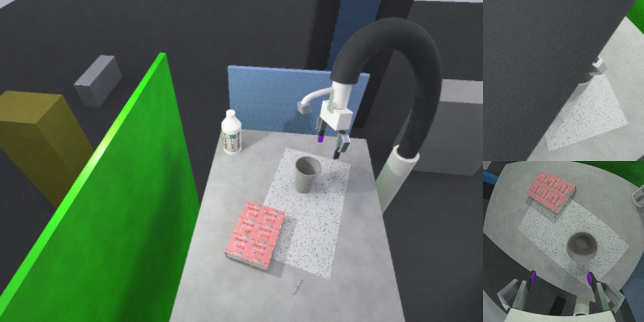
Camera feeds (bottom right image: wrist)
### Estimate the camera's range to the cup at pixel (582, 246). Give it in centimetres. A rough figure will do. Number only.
32

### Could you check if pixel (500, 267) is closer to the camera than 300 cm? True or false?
true

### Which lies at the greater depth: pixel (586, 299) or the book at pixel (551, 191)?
pixel (586, 299)

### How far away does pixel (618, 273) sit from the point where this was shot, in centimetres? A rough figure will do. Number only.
30

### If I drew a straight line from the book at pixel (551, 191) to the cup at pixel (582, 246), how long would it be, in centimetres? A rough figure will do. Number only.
24

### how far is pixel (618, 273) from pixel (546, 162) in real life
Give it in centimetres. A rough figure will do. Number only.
63

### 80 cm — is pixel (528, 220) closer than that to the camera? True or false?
true

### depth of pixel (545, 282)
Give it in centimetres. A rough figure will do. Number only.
146

